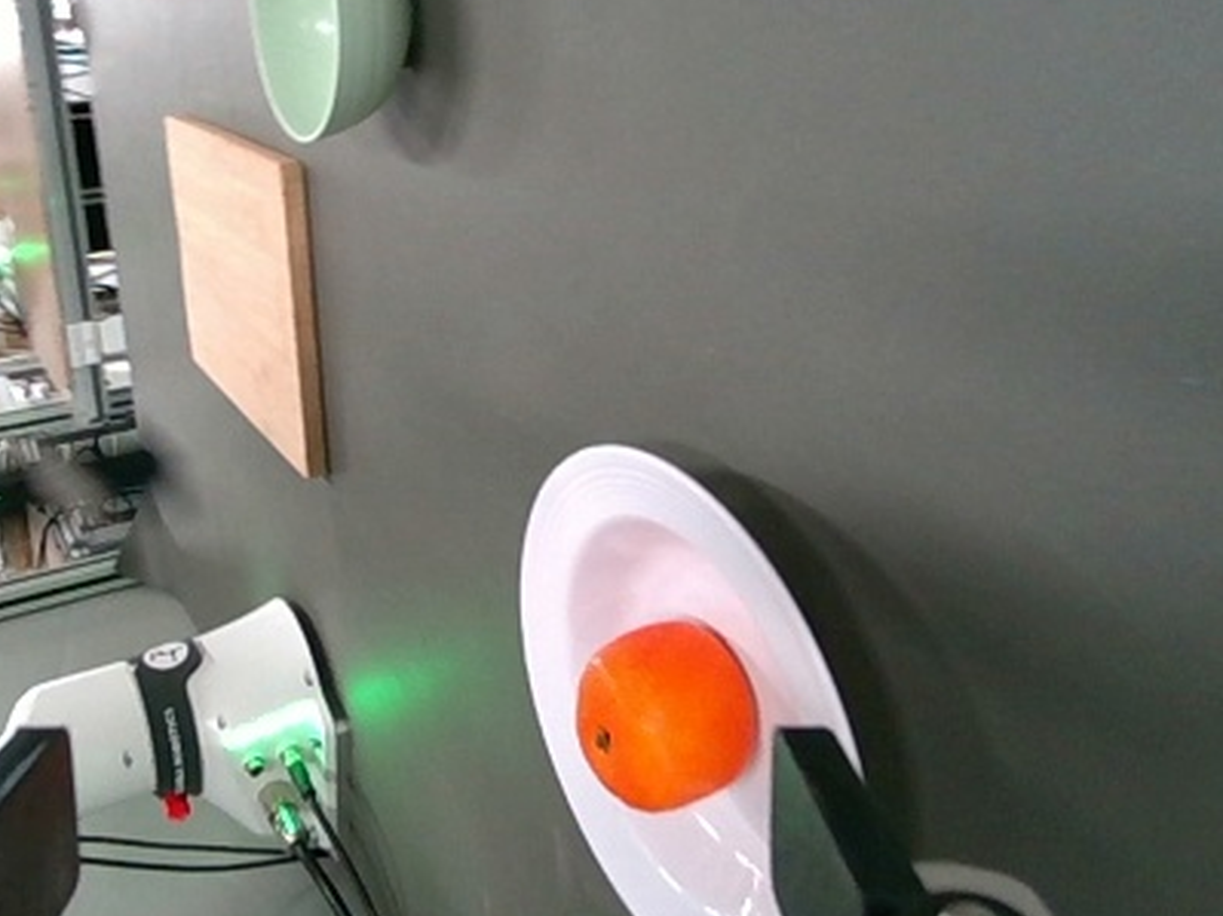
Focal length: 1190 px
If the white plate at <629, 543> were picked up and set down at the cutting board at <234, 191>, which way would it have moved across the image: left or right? Left.
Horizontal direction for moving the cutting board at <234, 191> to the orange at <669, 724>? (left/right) Right.
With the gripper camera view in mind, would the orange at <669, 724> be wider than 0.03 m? Yes.
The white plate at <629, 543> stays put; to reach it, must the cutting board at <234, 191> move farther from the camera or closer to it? Closer.
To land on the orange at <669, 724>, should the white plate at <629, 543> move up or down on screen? Down.
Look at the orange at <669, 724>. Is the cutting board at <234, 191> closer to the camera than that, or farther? Farther.
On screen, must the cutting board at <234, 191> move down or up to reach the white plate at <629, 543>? Down.
